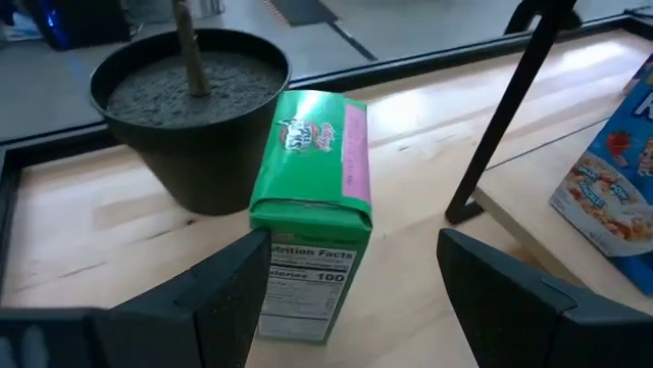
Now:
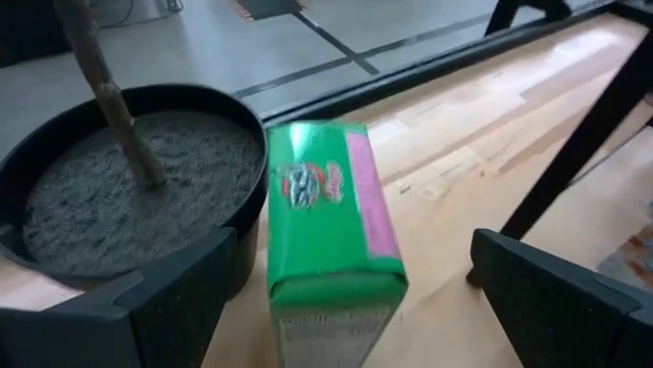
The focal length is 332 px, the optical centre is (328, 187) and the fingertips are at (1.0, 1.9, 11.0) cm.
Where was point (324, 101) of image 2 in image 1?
[341, 74]
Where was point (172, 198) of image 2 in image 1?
[214, 104]
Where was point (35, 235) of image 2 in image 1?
[116, 115]
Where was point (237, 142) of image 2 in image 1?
[267, 75]
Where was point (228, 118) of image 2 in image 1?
[262, 60]
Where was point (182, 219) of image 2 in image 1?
[220, 116]
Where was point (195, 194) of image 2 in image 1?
[232, 103]
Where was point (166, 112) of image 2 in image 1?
[215, 53]
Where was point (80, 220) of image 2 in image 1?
[147, 109]
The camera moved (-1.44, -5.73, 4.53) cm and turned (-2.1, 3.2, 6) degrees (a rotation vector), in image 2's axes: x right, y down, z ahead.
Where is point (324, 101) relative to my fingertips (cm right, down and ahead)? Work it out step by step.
In image 1: (341, 74)
Lens distortion: small
Without the rotation = (341, 74) rotated by (2.1, -3.2, -6) degrees = (310, 60)
Shift in y = 60 − 101 = -41 px
Pixels from centre = 60 − 187 = -127 px
Depth = (focal length × move down − pixels from centre × move ahead) ÷ shift = (332 × (-5.73) − (-127) × 4.53) ÷ (-41) = (-1902.36 − (-575.31)) ÷ (-41) = -1327.05 ÷ (-41) = 32.4 cm
Right of the camera = (x − centre x) × depth ÷ focal length = (324 − 328) × 32.4 ÷ 332 = -0.4 cm
Down from the camera = (y − centre y) × depth ÷ focal length = (101 − 187) × 32.4 ÷ 332 = -8.4 cm
From the fingertips = (right, down, depth) − fingertips = (-0.4, -8.4, 32.4) − (1.0, 1.9, 11.0) = (-1.4, -10.3, 21.4) cm
Between the fingers? no
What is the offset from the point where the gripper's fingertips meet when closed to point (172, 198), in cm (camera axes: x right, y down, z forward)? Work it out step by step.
In image 1: (214, 104)
Lens distortion: small
Without the rotation = (214, 104) rotated by (2.1, -3.2, -6) degrees = (183, 103)
Shift in y = 103 − 198 = -95 px
Pixels from centre = 103 − 187 = -84 px
Depth = (focal length × move down − pixels from centre × move ahead) ÷ shift = (332 × (-5.73) − (-84) × 4.53) ÷ (-95) = (-1902.36 − (-380.52)) ÷ (-95) = -1521.84 ÷ (-95) = 16.0 cm
Right of the camera = (x − centre x) × depth ÷ focal length = (172 − 328) × 16.0 ÷ 332 = -7.5 cm
Down from the camera = (y − centre y) × depth ÷ focal length = (198 − 187) × 16.0 ÷ 332 = 0.5 cm
From the fingertips = (right, down, depth) − fingertips = (-7.5, 0.5, 16.0) − (1.0, 1.9, 11.0) = (-8.5, -1.4, 5.0) cm
Between the fingers? no
